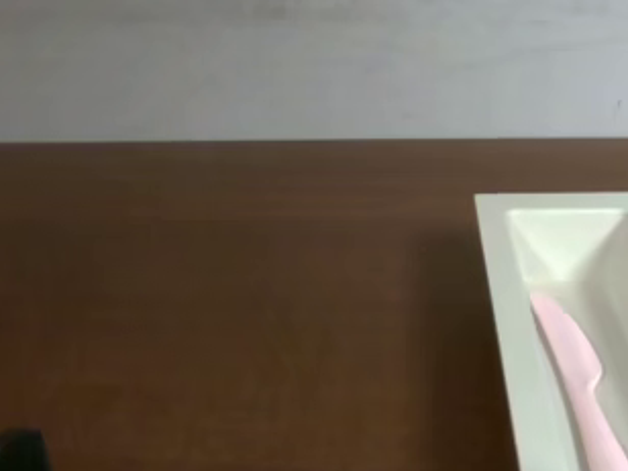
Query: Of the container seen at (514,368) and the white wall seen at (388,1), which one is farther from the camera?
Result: the white wall
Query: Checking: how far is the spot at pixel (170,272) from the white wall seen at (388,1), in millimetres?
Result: 296 millimetres
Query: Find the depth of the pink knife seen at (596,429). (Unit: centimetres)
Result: 30.1 centimetres
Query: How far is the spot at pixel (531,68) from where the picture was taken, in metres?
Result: 0.568 metres
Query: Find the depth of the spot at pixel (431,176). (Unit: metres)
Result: 0.546 metres
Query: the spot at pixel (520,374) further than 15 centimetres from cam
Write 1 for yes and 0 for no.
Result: 1
